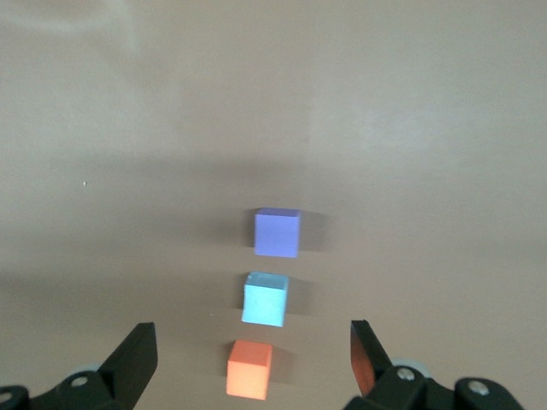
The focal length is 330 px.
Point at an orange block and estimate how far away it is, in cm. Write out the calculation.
Location: (249, 362)
Edges: (227, 366), (269, 372)
Apparent span = sqrt((269 - 227)**2 + (372 - 366)**2) = 42 px
Actual span ~ 6.8 cm
Depth = focal length * actual span / apparent span = 330 * 6.8 / 42 = 53.4 cm
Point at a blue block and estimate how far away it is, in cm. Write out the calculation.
Location: (265, 302)
Edges: (261, 323), (268, 273)
Apparent span = sqrt((268 - 261)**2 + (323 - 273)**2) = 50 px
Actual span ~ 7.7 cm
Depth = focal length * actual span / apparent span = 330 * 7.7 / 50 = 50.8 cm
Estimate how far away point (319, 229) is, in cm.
51.8
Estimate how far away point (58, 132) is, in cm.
54.1
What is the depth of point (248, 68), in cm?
48.4
